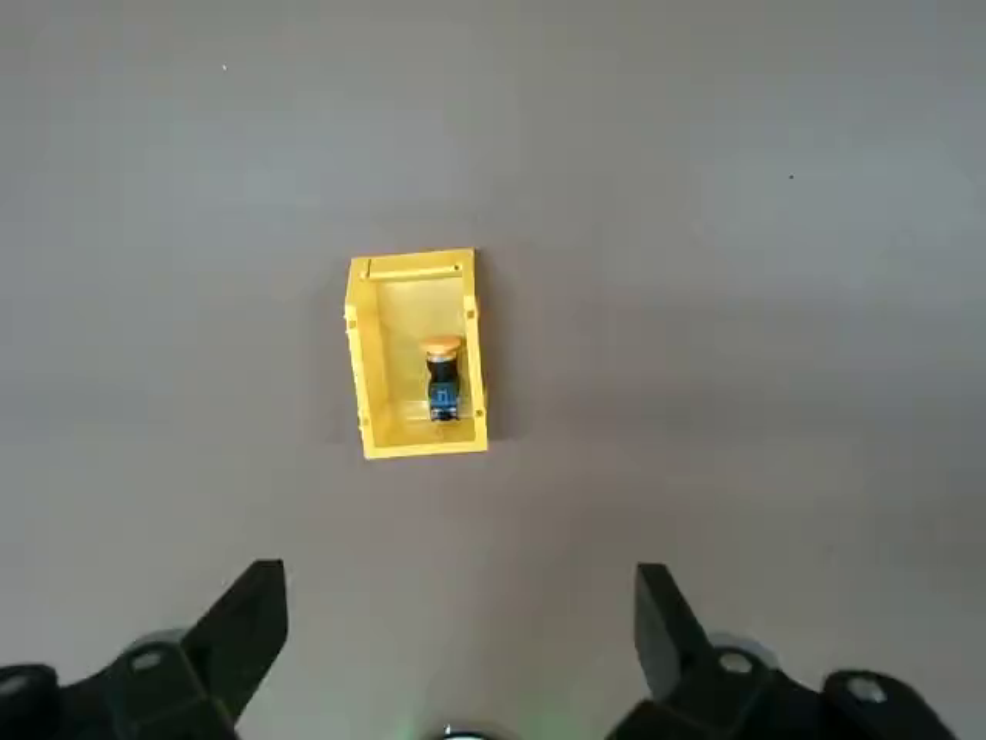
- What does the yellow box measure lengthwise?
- Somewhere around 0.187 meters.
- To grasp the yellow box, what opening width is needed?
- Maybe 0.118 meters.
